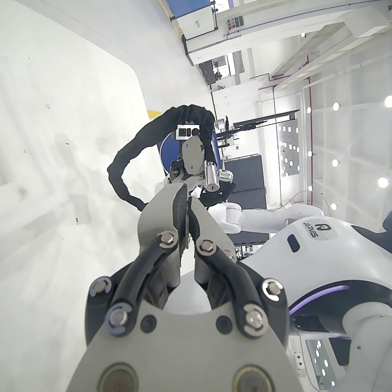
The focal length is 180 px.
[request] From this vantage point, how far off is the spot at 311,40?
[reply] 4863 millimeters.
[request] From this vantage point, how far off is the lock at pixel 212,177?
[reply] 258 millimeters.
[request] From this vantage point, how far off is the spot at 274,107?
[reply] 6972 millimeters.
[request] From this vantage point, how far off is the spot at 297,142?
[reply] 6606 millimeters.
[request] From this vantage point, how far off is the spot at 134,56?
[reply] 2079 millimeters.
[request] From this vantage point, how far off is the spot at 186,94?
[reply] 4426 millimeters.
